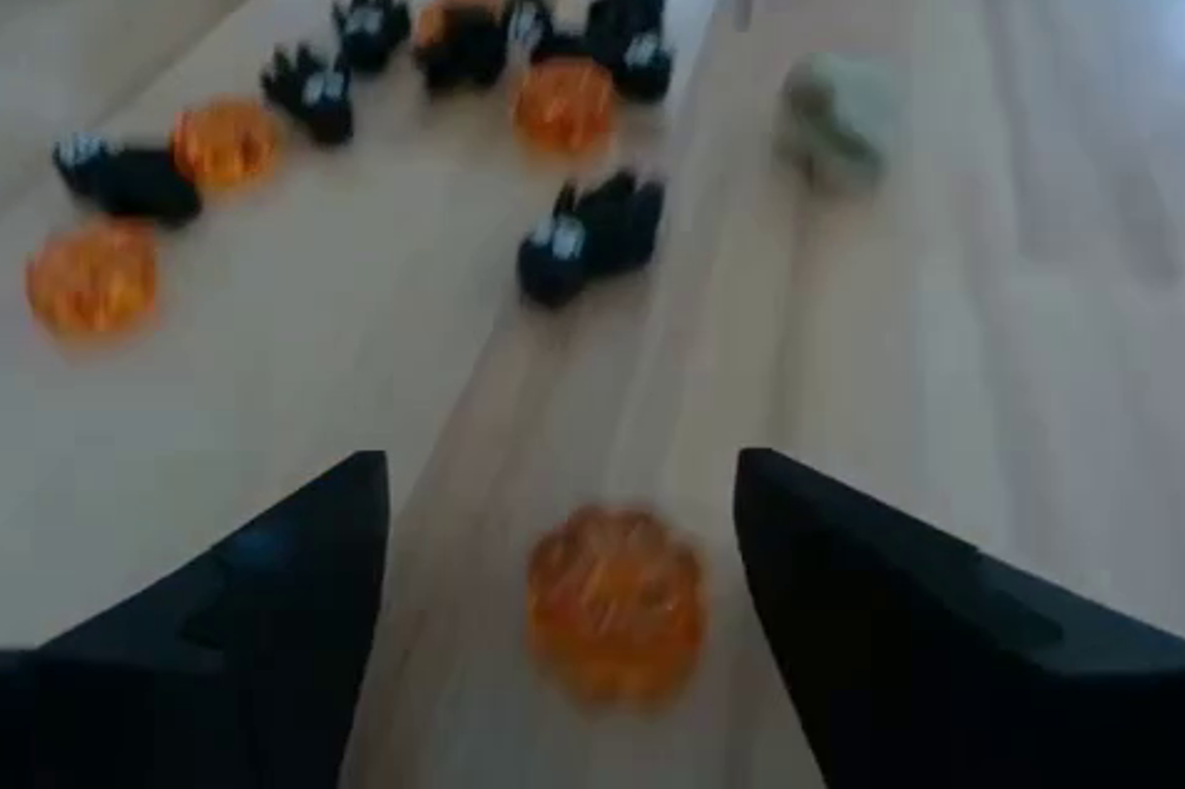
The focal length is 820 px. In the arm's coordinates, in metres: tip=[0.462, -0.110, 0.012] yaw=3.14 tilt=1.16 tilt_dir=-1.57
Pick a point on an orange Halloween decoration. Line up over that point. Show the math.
Orange Halloween decoration: pixel (613, 576)
Spot straight below the gripper: (553, 537)
Offset right in the picture ≈ 0.008 m
Offset up in the picture ≈ -0.007 m
Picture right, in the arm's axes = (cos(yaw), sin(yaw)) = (cos(3.14), sin(3.14)) = (-1.000, 0.002)
Picture up, in the arm's axes = (-sin(yaw), cos(yaw)) = (-0.002, -1.000)
Move = offset right * picture right + offset up * picture up = 0.008 * (-1.000, 0.002) + (-0.007) * (-0.002, -1.000) = (-0.008, 0.007) m
Target = tip + move = (0.462, -0.110) + (-0.008, 0.007) = (0.454, -0.103) m
Length of the move = sqrt((-0.008)^2 + 0.007^2) = 0.011 m
Already lined up (within 0.02 m)? 0.011 < 0.02, so yes
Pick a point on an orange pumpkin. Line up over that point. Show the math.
Orange pumpkin: pixel (227, 133)
Spot straight below the gripper: (553, 537)
Offset right in the picture ≈ -0.067 m
Offset up in the picture ≈ 0.100 m
Picture right, in the arm's axes = (cos(yaw), sin(yaw)) = (cos(3.14), sin(3.14)) = (-1.000, 0.002)
Picture up, in the arm's axes = (-sin(yaw), cos(yaw)) = (-0.002, -1.000)
Move = offset right * picture right + offset up * picture up = -0.067 * (-1.000, 0.002) + 0.100 * (-0.002, -1.000) = (0.067, -0.100) m
Target = tip + move = (0.462, -0.110) + (0.067, -0.100) = (0.529, -0.210) m
Length of the move = sqrt(0.067^2 + (-0.100)^2) = 0.120 m
Already lined up (within 0.02 m)? 0.120 >= 0.02, so no
